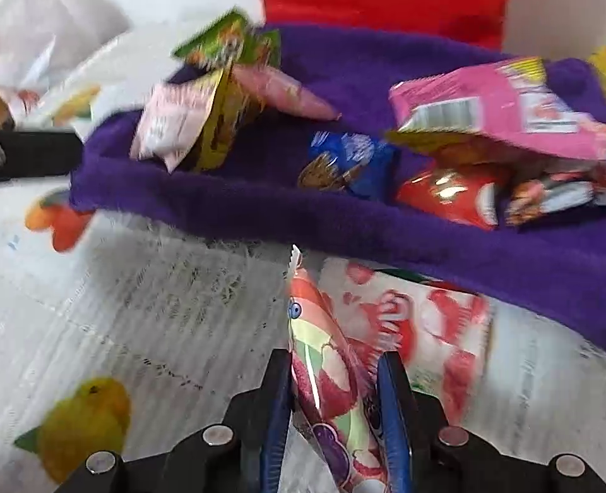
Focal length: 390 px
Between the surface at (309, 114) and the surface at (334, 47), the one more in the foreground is the surface at (309, 114).
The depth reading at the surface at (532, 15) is 312 mm.
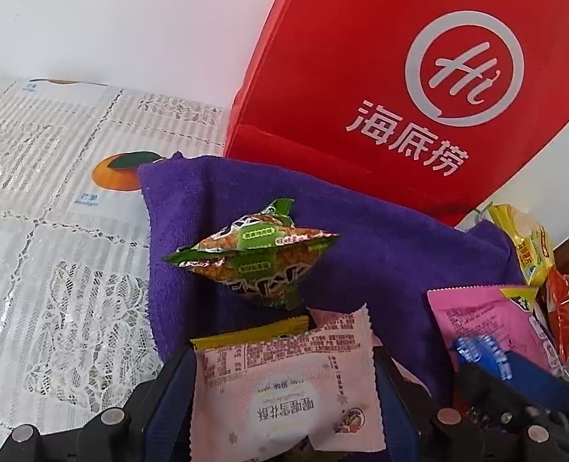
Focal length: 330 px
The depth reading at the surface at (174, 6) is 225 mm.
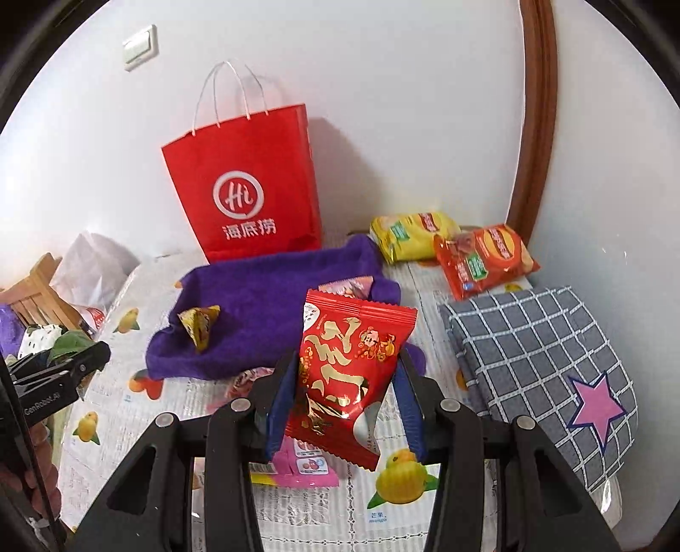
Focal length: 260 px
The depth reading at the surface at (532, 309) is 322 mm.
